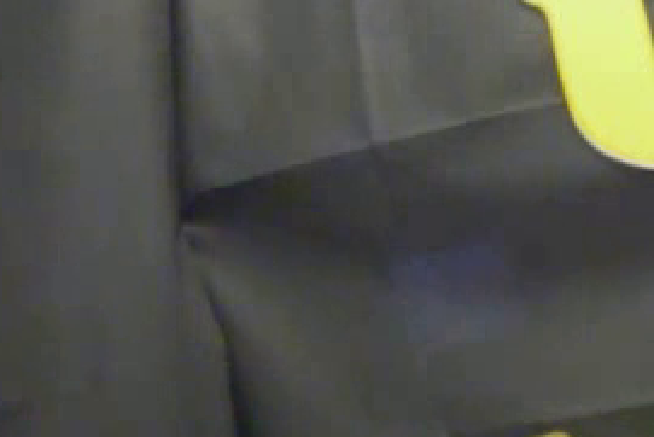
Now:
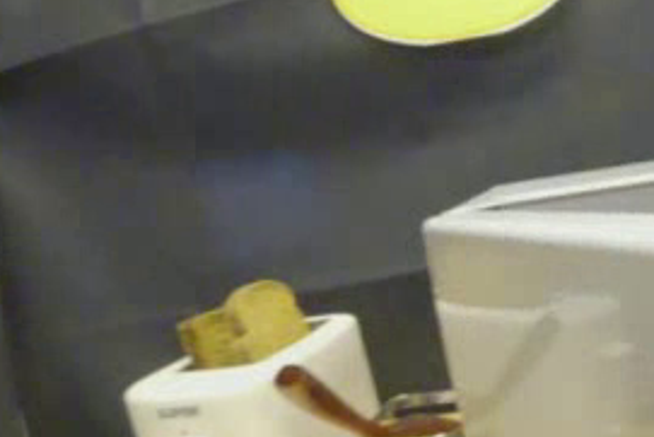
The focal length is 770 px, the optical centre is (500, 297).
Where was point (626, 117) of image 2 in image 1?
out of view
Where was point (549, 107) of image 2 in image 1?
out of view
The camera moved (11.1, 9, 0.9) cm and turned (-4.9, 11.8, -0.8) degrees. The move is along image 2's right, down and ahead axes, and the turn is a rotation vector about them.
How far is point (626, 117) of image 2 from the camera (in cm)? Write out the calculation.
Same point in image 1: out of view, so can't triangulate
Estimated depth ≈ 84.0 cm
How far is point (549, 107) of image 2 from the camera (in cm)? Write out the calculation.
Same point in image 1: out of view, so can't triangulate
Estimated depth ≈ 84.0 cm
